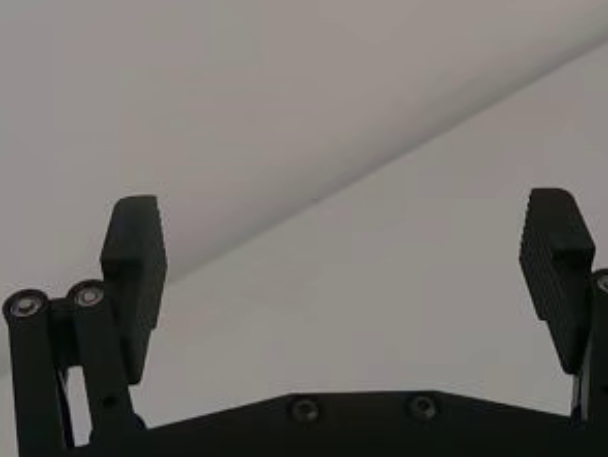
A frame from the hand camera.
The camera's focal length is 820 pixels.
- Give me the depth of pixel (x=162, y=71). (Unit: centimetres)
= 37
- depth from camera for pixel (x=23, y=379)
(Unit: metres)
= 0.14
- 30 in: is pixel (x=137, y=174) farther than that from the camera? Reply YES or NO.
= NO.
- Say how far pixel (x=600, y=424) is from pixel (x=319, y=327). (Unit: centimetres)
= 24
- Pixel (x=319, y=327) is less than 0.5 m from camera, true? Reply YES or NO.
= YES.
